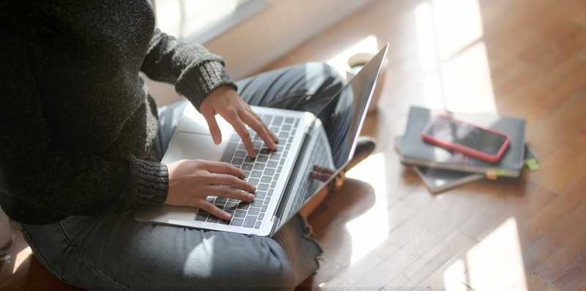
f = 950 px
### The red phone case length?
0.14 meters

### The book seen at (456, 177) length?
0.21 meters

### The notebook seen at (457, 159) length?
0.21 meters

